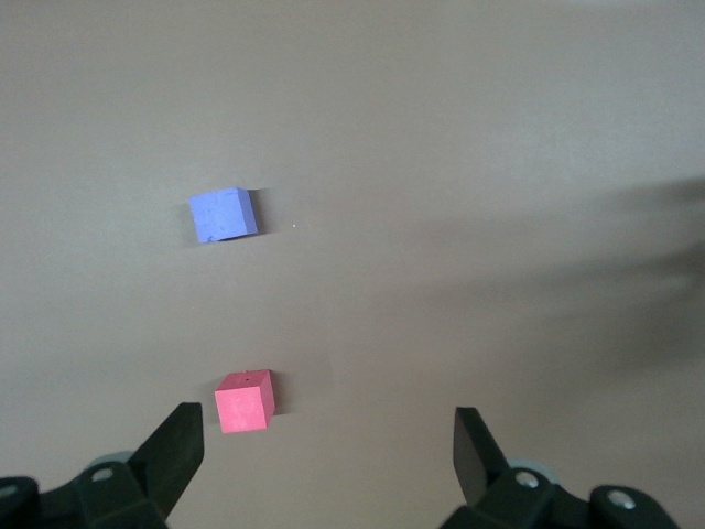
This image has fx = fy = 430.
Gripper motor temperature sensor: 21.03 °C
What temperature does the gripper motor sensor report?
21.03 °C
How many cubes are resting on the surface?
There are two cubes on the surface.
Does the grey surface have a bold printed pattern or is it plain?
It's plain
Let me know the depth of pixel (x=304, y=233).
23.0 in
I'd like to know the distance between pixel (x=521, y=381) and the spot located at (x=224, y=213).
18.5 in
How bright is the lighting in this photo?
Fairly dim and soft
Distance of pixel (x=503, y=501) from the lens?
3.8 in
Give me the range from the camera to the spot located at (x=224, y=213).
20.6 in
